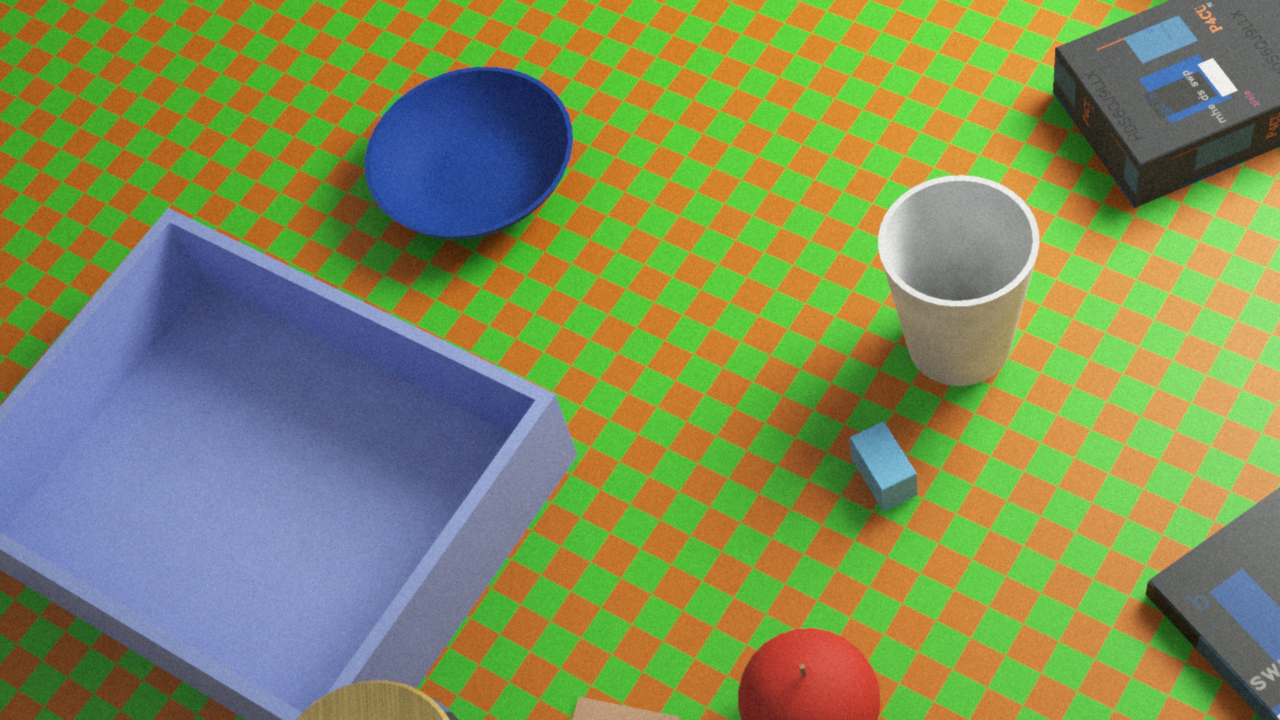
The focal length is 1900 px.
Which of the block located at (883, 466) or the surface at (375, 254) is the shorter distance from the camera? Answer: the block located at (883, 466)
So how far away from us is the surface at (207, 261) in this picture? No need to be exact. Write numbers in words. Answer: one hundred seven centimetres
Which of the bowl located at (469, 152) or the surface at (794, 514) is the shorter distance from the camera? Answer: the surface at (794, 514)
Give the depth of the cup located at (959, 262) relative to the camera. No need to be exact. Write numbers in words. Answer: one hundred centimetres
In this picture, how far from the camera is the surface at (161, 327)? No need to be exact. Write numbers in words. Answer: one hundred eight centimetres
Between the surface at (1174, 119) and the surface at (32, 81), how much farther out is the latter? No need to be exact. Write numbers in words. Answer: twenty centimetres
